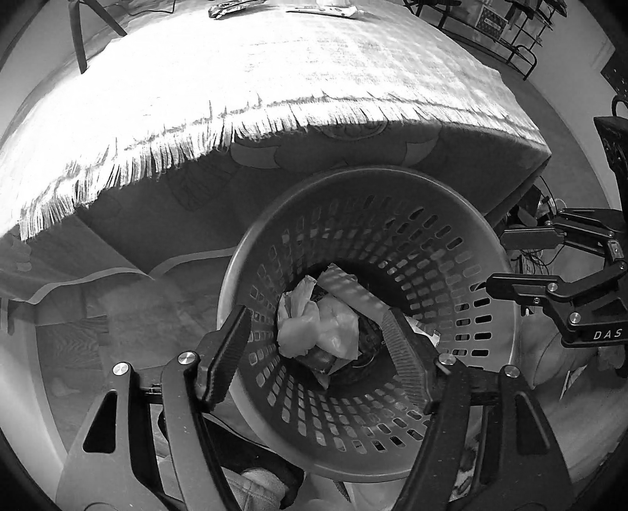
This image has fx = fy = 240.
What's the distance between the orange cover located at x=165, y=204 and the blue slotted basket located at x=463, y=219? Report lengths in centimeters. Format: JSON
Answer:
{"answer_cm": 25.5}
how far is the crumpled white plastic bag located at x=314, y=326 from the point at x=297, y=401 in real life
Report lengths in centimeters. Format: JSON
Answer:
{"answer_cm": 10.8}
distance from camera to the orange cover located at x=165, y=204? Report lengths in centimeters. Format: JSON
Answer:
{"answer_cm": 15.5}
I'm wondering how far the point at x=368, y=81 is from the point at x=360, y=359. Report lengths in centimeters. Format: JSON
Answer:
{"answer_cm": 36.4}
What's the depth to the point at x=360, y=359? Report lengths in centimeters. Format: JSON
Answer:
{"answer_cm": 35.0}
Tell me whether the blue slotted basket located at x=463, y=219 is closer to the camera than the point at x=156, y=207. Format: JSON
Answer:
{"answer": false}
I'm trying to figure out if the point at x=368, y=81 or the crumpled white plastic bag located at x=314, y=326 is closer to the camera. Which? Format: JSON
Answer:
{"answer": "point at x=368, y=81"}
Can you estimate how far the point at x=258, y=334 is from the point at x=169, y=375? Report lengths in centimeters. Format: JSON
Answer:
{"answer_cm": 15.1}
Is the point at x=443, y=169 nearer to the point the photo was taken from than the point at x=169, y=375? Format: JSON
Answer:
{"answer": false}
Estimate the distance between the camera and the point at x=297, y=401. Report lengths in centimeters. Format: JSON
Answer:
{"answer_cm": 20.8}
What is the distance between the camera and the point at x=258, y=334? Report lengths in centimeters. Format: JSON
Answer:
{"answer_cm": 20.7}
